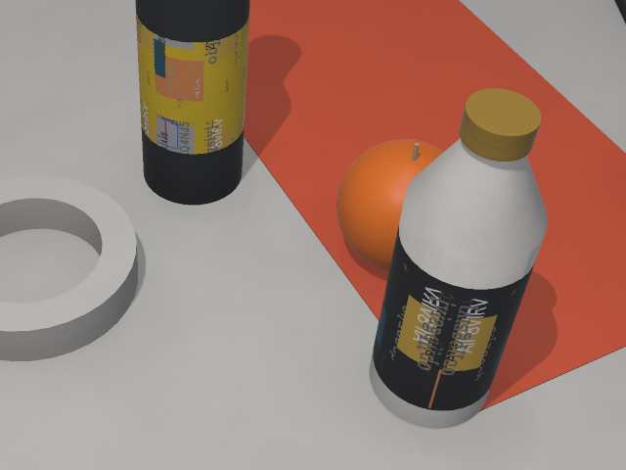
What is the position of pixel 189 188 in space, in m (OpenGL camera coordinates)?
(-0.072, 0.027, -0.583)

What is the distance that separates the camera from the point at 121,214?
0.55 metres

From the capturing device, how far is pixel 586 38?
0.75 metres

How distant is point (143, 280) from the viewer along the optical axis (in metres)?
0.55

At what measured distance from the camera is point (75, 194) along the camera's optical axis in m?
0.56

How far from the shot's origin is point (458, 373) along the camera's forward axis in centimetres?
46.4

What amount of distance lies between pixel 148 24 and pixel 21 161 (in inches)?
5.73

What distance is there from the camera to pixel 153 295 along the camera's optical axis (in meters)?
0.54

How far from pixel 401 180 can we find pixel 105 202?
0.540ft

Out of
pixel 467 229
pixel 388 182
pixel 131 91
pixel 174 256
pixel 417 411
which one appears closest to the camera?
pixel 467 229

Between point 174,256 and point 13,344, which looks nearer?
point 13,344

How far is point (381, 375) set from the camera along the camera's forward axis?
493 millimetres

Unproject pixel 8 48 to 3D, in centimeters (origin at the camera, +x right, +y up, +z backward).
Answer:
(-20.8, 12.7, -68.4)

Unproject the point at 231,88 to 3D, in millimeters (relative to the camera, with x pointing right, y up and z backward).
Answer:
(-44, 79, -544)

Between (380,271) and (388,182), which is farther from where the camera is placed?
(380,271)

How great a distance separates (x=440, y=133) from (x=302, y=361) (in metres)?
0.21

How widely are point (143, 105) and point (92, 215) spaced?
6.8 cm

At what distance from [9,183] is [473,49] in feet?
1.15

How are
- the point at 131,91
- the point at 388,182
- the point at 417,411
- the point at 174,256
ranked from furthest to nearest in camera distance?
the point at 131,91 → the point at 174,256 → the point at 388,182 → the point at 417,411

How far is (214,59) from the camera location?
20.55 inches

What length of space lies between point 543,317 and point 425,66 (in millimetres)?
233

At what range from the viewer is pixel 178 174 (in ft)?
1.89
